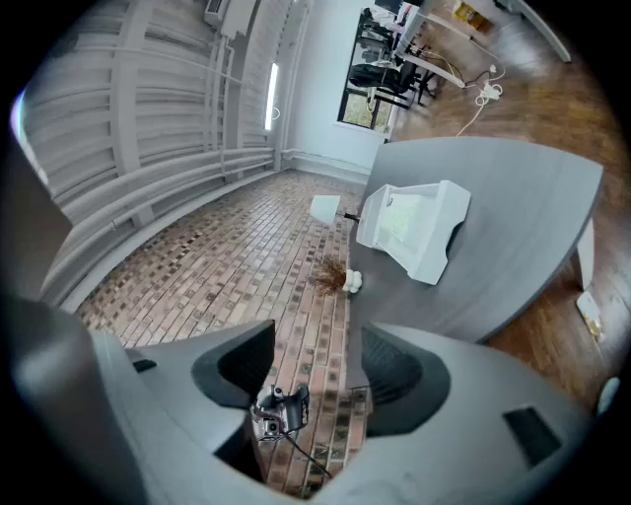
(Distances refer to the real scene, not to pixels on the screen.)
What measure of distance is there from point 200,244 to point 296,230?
767 millimetres

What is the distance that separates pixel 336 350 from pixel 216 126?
8.678ft

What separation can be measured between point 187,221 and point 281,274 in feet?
3.568

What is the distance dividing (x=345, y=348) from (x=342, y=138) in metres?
3.787

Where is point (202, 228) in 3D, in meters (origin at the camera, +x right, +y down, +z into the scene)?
(-0.957, -0.175, 1.067)

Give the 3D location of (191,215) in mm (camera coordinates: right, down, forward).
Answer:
(-1222, -331, 1189)

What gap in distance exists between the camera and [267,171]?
2.975 metres

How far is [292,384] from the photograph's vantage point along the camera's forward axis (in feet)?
1.453

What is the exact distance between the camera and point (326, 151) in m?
3.120

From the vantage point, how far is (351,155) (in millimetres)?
3086

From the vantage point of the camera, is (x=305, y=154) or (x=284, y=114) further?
(x=305, y=154)

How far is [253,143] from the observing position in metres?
2.502

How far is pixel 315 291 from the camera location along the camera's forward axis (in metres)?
0.812

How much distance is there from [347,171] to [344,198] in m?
1.635

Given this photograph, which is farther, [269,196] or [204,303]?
[269,196]

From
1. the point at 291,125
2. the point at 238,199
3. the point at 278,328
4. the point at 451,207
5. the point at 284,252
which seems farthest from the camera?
the point at 291,125

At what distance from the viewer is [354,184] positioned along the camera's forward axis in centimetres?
321.0

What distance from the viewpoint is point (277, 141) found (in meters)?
2.681

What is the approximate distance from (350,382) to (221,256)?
0.974m

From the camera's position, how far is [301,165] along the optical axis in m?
3.467

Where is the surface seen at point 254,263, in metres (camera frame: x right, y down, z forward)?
(-0.384, 0.092, 0.887)

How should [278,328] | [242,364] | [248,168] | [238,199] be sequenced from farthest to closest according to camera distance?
[248,168] → [238,199] → [278,328] → [242,364]

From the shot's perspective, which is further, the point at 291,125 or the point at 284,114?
the point at 291,125
